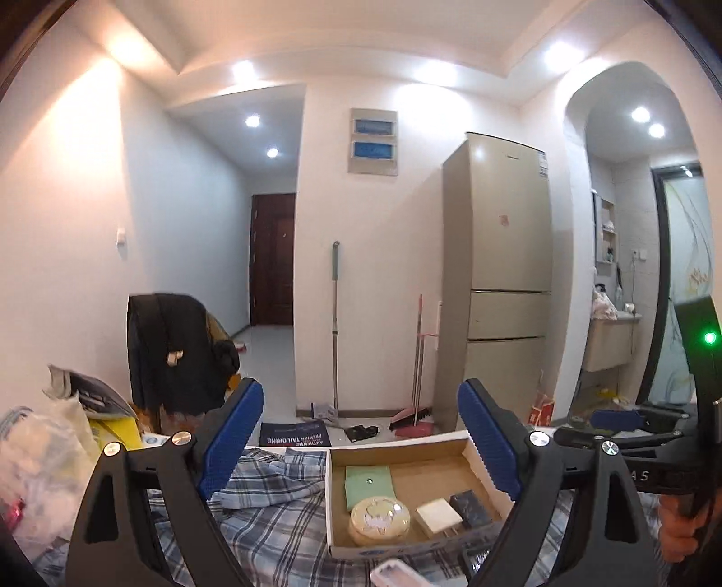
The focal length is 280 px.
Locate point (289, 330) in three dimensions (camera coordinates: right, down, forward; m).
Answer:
(-1.083, 0.390, 4.095)

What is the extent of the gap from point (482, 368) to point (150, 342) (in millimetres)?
1727

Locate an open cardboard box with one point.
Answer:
[474, 458]

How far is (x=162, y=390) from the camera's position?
3.776ft

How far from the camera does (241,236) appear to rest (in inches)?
150.07

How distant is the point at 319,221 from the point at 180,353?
1.120 metres

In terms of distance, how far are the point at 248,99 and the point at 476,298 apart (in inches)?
86.98

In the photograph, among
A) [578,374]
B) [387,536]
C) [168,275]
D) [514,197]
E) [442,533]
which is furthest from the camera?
[168,275]

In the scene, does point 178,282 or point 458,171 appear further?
point 178,282

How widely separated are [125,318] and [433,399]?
2275mm

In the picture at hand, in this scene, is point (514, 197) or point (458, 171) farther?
point (458, 171)

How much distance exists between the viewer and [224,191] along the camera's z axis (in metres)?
3.050

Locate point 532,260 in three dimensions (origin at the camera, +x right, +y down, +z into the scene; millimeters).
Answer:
(900, -232, 1244)

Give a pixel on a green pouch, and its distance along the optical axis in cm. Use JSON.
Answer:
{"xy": [368, 481], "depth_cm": 35.4}

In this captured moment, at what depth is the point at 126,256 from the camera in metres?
1.418

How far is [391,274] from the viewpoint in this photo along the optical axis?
1715 millimetres

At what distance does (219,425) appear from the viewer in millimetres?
78

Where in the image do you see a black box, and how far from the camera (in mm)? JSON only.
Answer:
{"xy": [470, 508], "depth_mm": 276}

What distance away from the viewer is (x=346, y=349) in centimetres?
175.8

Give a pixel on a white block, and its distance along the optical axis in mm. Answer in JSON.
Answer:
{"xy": [439, 516], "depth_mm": 268}

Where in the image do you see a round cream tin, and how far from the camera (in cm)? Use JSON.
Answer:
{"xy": [380, 519], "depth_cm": 24.5}

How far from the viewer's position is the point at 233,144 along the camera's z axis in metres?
2.625
